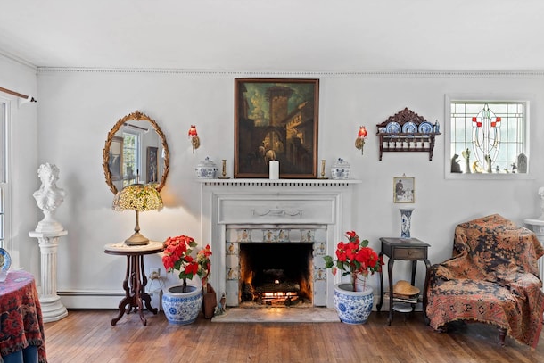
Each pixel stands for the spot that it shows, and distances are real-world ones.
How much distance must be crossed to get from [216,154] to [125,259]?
1.51 metres

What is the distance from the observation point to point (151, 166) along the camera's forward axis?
13.7 ft

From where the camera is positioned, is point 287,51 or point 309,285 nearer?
point 287,51

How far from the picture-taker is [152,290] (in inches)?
164

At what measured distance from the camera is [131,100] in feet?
13.7

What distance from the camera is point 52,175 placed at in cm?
384

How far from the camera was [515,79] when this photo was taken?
415cm

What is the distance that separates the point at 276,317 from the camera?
386 centimetres

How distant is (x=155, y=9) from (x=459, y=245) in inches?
141

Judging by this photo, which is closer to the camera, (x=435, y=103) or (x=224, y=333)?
(x=224, y=333)

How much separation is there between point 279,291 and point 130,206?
185cm

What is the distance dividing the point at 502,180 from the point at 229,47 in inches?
125

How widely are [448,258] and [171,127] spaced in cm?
331

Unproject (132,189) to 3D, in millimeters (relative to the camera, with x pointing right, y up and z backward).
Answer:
(-1356, -79, -3779)

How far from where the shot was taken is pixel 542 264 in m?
3.90

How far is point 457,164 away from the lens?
14.0 feet

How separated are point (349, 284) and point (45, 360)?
271 cm

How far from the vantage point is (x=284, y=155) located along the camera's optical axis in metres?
4.19

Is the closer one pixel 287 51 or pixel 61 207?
pixel 287 51

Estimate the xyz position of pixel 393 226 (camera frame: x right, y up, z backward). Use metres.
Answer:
(1.32, -0.49, -4.17)

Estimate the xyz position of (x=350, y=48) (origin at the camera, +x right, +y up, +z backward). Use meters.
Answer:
(0.69, 1.18, -3.43)
